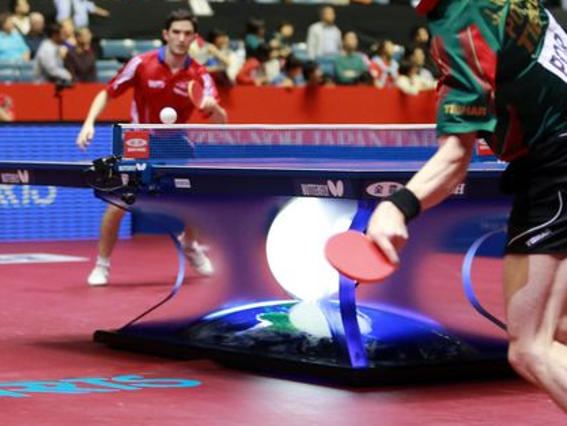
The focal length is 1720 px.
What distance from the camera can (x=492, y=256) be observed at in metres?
14.8

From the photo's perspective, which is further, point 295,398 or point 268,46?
point 268,46

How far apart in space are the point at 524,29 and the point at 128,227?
11904mm

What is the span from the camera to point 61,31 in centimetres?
1750

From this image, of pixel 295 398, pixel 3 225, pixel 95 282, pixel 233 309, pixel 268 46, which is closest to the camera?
pixel 295 398

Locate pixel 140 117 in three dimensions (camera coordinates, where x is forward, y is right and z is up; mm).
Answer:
(11751, -972, 648)

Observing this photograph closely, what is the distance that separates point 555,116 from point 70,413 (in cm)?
263

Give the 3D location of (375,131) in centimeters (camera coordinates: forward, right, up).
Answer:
(950, 51, 45)

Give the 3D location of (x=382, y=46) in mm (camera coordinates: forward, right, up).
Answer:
(20030, 1158, 1937)

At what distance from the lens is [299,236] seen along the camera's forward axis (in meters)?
8.28

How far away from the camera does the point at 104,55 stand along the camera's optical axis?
19.3 meters

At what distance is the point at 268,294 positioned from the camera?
847cm

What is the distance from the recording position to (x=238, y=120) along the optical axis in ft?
56.6

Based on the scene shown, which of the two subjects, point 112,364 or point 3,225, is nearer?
point 112,364

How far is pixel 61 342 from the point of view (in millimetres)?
8987

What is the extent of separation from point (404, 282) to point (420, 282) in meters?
0.08

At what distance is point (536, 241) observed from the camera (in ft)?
15.9

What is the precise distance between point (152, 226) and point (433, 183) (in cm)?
1224

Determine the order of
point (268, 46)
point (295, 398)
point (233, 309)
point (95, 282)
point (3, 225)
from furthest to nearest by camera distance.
point (268, 46) → point (3, 225) → point (95, 282) → point (233, 309) → point (295, 398)

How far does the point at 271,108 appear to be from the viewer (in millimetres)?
17633

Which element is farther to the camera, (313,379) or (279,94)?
(279,94)

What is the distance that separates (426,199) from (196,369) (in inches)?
145

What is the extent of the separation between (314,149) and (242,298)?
151 centimetres
